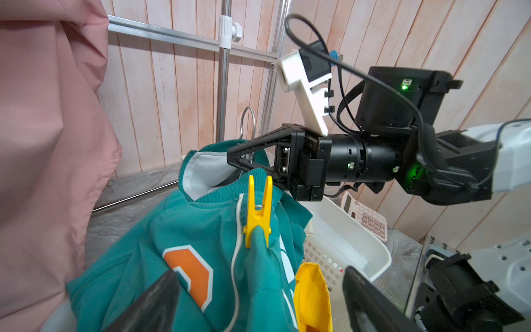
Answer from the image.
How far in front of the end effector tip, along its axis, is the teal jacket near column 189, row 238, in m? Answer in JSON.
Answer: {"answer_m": 0.069}
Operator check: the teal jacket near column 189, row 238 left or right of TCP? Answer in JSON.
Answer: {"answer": "left"}
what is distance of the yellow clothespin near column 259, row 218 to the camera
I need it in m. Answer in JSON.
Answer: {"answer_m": 0.141}
